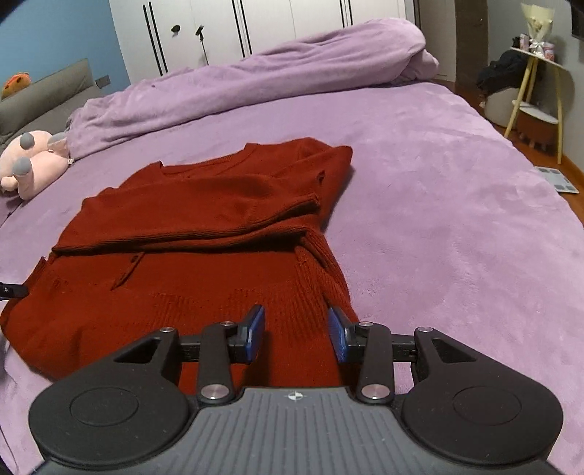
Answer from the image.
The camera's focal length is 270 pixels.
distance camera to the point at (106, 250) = 271 millimeters
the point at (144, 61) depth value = 1705 millimeters
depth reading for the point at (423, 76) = 647 millimeters
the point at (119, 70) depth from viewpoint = 1683 millimeters
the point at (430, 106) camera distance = 461 millimeters
